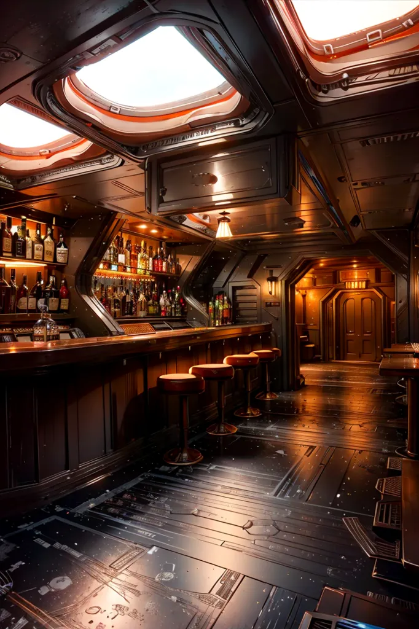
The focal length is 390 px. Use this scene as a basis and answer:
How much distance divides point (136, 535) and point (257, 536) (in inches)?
30.6

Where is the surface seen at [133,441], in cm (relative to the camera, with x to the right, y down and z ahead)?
(-77, 128, 390)

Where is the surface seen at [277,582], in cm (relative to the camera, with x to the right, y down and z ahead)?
(35, 140, 203)

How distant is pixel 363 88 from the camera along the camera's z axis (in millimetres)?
2475

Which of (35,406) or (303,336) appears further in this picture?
(303,336)

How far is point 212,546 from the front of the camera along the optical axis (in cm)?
236

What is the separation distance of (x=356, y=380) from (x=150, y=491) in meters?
6.86

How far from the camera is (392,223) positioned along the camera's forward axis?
6.28 metres

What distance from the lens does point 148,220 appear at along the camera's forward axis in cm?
552

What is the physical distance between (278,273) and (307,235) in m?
1.53

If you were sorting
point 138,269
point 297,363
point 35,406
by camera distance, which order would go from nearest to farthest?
point 35,406, point 138,269, point 297,363

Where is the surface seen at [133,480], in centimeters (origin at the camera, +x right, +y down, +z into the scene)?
(-66, 144, 335)

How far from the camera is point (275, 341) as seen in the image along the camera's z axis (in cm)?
781

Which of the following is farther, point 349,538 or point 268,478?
point 268,478

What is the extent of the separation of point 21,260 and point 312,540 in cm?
408

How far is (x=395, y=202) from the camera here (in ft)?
16.5

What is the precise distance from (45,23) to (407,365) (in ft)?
12.4

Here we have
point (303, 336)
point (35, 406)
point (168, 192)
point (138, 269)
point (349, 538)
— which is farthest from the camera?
point (303, 336)

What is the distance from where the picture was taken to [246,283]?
7930 millimetres

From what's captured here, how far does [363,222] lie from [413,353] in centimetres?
235

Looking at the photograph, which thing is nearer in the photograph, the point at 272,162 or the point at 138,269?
the point at 272,162

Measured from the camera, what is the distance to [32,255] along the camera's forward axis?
4746 millimetres

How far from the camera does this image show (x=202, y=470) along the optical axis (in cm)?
359
